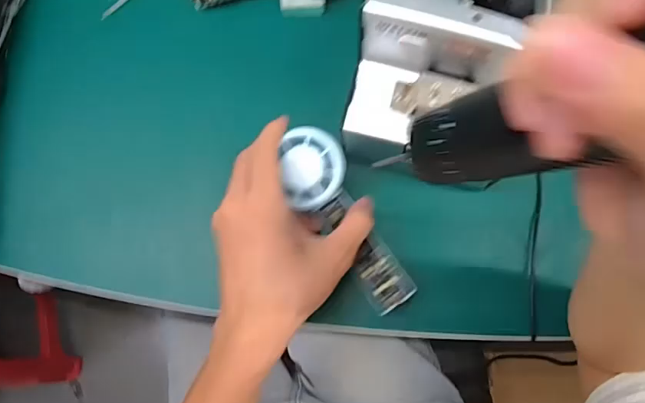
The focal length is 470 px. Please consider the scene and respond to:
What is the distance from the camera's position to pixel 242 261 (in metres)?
0.304

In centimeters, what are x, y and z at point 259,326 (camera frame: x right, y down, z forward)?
(-4.2, 8.3, 30.5)

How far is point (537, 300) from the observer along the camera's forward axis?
365 mm

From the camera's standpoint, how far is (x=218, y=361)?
0.316 metres

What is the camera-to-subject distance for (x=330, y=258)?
31.6 cm

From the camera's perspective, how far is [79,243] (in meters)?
0.408

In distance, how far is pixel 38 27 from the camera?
1.471ft

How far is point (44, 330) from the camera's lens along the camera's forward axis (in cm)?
98.2

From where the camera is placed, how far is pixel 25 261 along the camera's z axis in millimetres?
411

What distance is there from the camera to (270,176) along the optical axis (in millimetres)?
312
